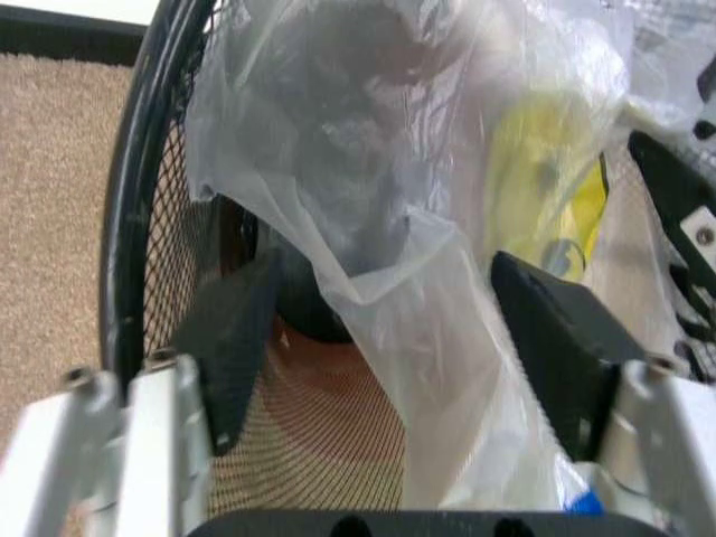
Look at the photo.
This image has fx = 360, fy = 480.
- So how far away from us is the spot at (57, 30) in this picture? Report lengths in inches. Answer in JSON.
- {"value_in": 15.6}
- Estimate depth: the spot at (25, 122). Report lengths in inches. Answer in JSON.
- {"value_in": 15.6}
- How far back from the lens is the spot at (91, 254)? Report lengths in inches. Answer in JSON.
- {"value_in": 15.6}
